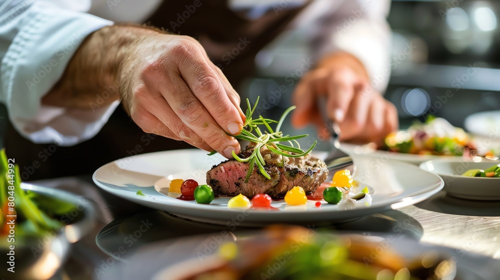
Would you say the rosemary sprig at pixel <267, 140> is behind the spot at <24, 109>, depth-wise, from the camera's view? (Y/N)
N.
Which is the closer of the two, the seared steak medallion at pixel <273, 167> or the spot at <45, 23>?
That would be the seared steak medallion at pixel <273, 167>.
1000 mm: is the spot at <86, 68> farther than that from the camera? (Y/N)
N.
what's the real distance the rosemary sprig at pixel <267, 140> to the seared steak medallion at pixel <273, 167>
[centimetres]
Approximately 2.5 cm.
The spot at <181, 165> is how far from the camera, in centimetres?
Somewhere near 59.6 cm.
